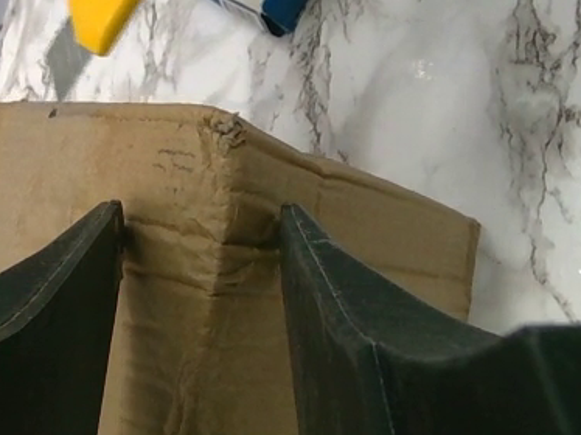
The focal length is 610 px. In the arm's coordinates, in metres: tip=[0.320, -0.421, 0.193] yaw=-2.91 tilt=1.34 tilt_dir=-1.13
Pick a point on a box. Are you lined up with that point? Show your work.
Box: pixel (199, 428)
Where the gripper would land if lowered straight down: (200, 217)
Offset right in the picture ~ 0.005 m
Offset up in the picture ~ -0.046 m
Picture right, in the arm's axes = (cos(yaw), sin(yaw)) = (cos(-2.91), sin(-2.91)) = (-0.973, -0.230)
Picture up, in the arm's axes = (-sin(yaw), cos(yaw)) = (0.230, -0.973)
Move = offset right * picture right + offset up * picture up = 0.005 * (-0.973, -0.230) + (-0.046) * (0.230, -0.973) = (-0.015, 0.044) m
New position = tip + move = (0.320, -0.421) + (-0.015, 0.044) = (0.305, -0.377) m
Length of the move = sqrt((-0.015)**2 + 0.044**2) = 0.046 m
Lined up (within 0.02 m)? 0.046 >= 0.02, so no
